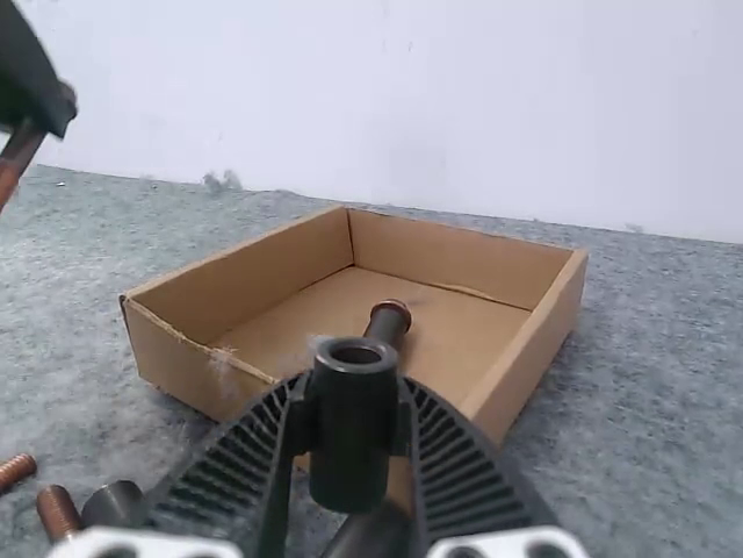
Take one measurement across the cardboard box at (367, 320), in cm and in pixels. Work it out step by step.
True span ≈ 19.0 cm
Opposite edges: (120, 302), (566, 335)
Span in the image = √((566 − 120)² + (335 − 302)²) = 447 px
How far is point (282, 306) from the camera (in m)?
0.286
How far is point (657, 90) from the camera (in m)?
0.328
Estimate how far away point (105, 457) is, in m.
0.197
